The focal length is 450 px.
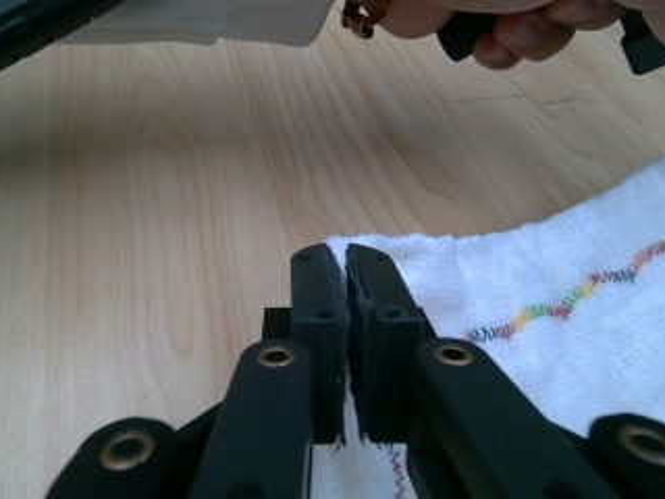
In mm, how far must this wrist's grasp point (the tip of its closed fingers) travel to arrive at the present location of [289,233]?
79

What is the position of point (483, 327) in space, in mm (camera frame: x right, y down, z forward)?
(57, 30, 177)

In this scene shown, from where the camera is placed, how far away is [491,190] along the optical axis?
0.228 m

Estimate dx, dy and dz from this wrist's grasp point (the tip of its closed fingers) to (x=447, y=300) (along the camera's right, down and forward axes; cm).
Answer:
(4.4, 1.3, 6.6)

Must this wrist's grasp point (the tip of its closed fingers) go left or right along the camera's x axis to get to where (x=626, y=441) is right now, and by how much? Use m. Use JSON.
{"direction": "right", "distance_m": 0.034}

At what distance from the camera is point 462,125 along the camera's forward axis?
254mm

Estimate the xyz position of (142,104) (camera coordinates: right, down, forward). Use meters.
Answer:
(-0.094, -0.071, 0.215)

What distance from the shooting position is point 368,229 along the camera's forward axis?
7.81 inches

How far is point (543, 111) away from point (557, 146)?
30mm

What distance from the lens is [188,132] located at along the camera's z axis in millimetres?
211

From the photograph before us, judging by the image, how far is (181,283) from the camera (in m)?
0.166

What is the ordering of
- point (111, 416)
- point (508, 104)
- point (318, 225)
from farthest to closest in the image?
point (508, 104), point (318, 225), point (111, 416)

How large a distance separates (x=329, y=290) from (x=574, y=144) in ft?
0.768

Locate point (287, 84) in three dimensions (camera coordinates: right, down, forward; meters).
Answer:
(-0.025, -0.091, 0.246)

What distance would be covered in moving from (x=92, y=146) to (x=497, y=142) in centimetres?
20.5

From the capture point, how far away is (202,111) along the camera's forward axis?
0.221 metres

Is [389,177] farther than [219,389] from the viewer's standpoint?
Yes

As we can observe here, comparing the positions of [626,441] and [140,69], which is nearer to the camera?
[626,441]

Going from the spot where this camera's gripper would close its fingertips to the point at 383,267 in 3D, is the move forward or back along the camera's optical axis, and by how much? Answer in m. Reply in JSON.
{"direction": "back", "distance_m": 0.018}

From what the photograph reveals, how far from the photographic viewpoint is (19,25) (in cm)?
13.7

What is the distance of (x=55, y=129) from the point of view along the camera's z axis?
195 mm

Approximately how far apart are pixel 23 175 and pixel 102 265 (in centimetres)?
5.8

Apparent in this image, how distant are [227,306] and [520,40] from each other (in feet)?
0.497

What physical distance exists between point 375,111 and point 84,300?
172 mm

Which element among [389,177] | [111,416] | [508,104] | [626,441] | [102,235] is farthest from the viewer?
[508,104]

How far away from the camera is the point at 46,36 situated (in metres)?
0.142

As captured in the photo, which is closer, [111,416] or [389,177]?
[111,416]
